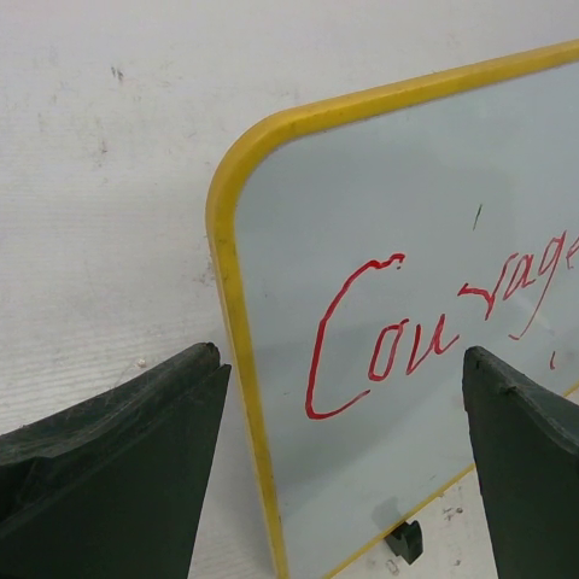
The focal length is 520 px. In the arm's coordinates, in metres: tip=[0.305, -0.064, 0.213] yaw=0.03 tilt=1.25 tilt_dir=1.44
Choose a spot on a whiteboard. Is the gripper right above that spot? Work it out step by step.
Whiteboard: at (451, 210)
Spot straight below the gripper: (298, 376)
Gap right in the picture ≈ 0.043 m
Gap up in the picture ≈ 0.058 m
Picture right, in the arm's axes = (cos(yaw), sin(yaw)) = (cos(0.03), sin(0.03)) = (1.000, 0.030)
Picture up, in the arm's axes = (-sin(yaw), cos(yaw)) = (-0.030, 1.000)
Move = gap right × picture right + gap up × picture up = 0.043 × (1.000, 0.030) + 0.058 × (-0.030, 1.000) = (0.041, 0.059) m
Goal = tip + move = (0.305, -0.064) + (0.041, 0.059) = (0.346, -0.005) m
Distance to move = √(0.041² + 0.059²) = 0.072 m
Lined up (within 0.02 m)? 0.072 ≥ 0.02, so no
